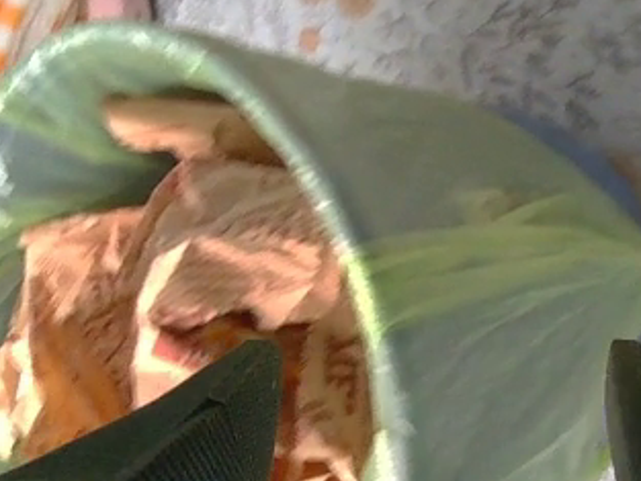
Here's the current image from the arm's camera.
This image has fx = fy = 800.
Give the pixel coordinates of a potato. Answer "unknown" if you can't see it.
unknown
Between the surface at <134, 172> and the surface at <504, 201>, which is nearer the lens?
The surface at <504, 201>, I think.
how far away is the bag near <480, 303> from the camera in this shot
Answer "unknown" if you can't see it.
I'd say 22 cm.
